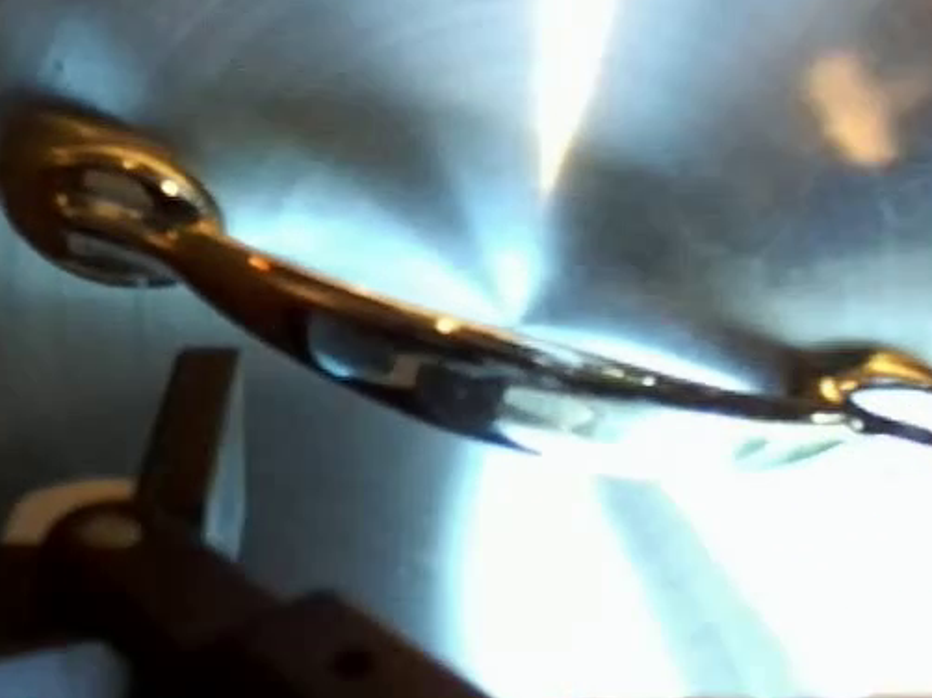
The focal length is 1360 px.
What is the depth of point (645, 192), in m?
0.179
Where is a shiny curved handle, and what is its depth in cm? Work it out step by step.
Position in the image: (106, 206)
Endpoints: (3, 195), (842, 441)
Size in the image = √((842 - 3)² + (441 - 195)²) = 874 px
Physical size ≈ 11.8 cm
Depth = focal length · physical size / size in the image = 1360 · 11.8 / 874 = 18.4 cm
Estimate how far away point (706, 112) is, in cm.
17.5
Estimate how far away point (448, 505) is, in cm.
20.2
